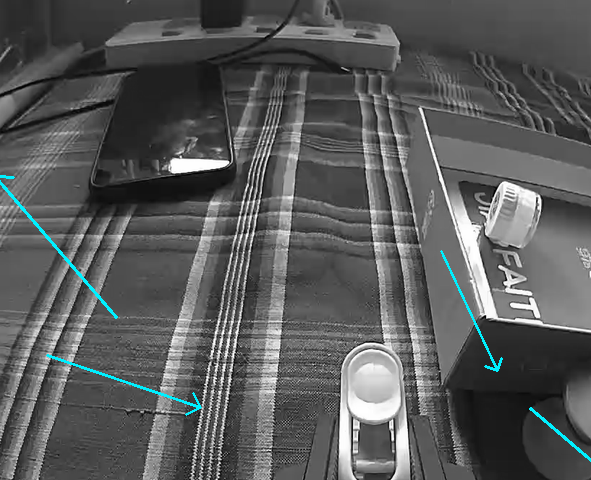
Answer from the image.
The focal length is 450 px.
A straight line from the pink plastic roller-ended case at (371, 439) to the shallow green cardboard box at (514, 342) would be 2 inches long.
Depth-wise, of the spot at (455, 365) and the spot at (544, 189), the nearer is the spot at (455, 365).
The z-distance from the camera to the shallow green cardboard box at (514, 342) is 4 inches.
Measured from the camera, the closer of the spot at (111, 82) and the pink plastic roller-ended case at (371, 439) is the pink plastic roller-ended case at (371, 439).
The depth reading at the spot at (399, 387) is 4 inches.
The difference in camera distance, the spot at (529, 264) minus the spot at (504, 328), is 3 inches.
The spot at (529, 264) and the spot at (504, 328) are 3 inches apart.
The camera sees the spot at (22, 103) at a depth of 13 inches.
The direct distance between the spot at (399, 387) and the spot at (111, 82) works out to 13 inches.
